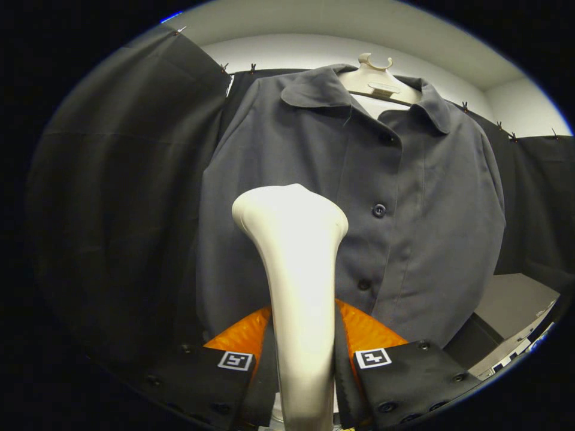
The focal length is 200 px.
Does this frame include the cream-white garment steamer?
yes
